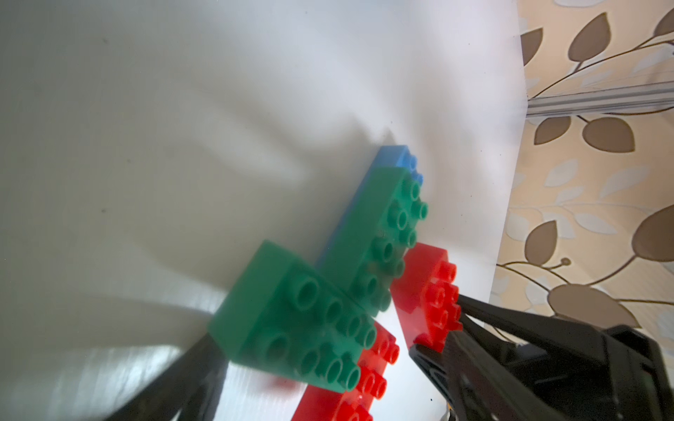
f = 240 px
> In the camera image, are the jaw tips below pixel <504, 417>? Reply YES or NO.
NO
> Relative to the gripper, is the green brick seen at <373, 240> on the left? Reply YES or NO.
NO
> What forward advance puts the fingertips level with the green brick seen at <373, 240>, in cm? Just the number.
2.7
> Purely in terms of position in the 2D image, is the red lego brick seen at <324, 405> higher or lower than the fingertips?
lower
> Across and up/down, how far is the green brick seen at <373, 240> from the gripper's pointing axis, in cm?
right 1.7, then up 2.8
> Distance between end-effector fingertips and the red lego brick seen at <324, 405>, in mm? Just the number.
33
